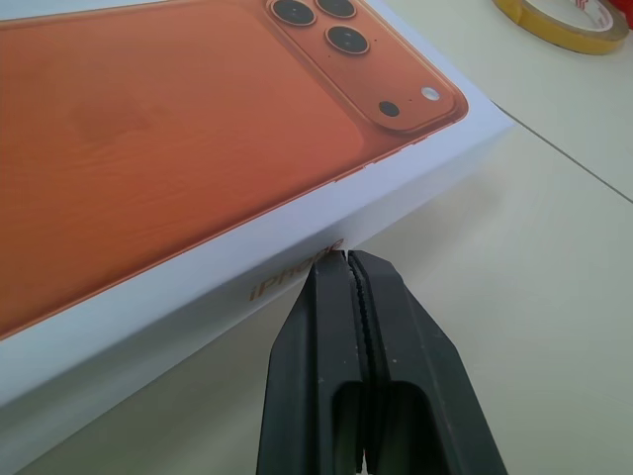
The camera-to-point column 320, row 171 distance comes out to 99 mm.
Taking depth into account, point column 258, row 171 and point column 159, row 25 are 59 mm apart.
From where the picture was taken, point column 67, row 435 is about 86 mm away.
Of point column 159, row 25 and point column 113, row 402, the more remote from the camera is point column 159, row 25.
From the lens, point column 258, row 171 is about 94 mm away.
